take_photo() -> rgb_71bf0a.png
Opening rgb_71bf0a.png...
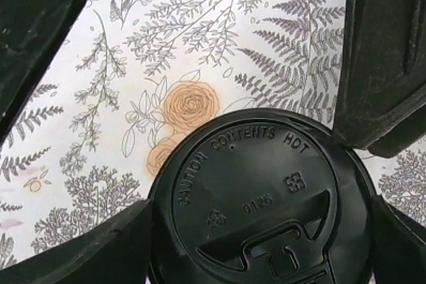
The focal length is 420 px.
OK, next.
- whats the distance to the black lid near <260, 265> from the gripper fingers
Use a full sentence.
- Measured from the fingertips, the black lid near <260, 265> is 2.0 cm away.
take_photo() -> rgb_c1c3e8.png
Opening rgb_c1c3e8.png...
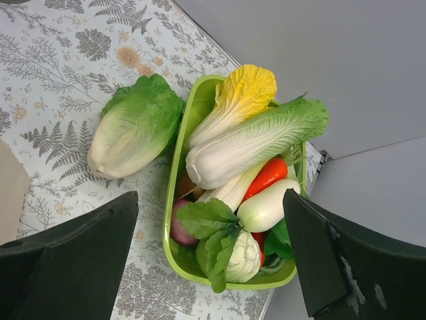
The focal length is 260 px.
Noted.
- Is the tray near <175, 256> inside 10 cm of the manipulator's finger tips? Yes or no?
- no
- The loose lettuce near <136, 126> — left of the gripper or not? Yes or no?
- yes
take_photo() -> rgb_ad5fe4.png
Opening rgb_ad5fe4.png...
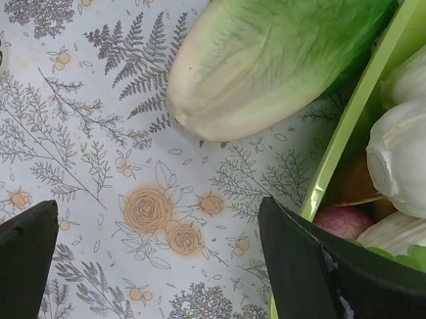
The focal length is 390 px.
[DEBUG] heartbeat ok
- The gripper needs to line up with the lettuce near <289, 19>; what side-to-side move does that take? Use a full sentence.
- The horizontal offset in the image from the tool tip to the lettuce near <289, 19> is 7.7 cm right.
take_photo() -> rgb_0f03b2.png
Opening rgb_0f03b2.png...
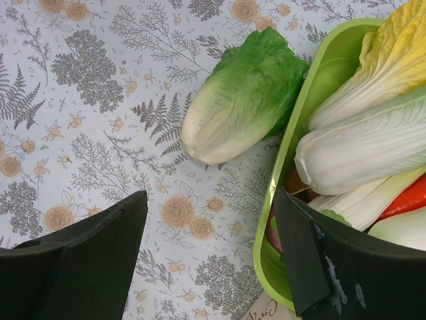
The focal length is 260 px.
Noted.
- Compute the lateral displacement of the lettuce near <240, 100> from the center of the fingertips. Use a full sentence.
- The sideways correction needed to align the end effector with the lettuce near <240, 100> is 3.0 cm right.
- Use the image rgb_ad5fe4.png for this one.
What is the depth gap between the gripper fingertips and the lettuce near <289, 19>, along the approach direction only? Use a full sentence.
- Only counting the approach direction, the lettuce near <289, 19> is forward of the fingertip plane by 13.1 cm.
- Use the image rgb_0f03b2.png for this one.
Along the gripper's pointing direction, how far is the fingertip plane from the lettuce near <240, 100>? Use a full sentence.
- The approach depth from the fingertips to the lettuce near <240, 100> is about 15.4 cm.
